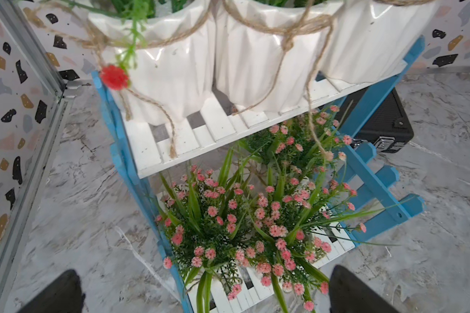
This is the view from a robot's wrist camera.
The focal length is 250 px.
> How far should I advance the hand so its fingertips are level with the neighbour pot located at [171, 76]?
105 mm ahead.
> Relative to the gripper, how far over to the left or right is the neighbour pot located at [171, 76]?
23 mm to the left or so.
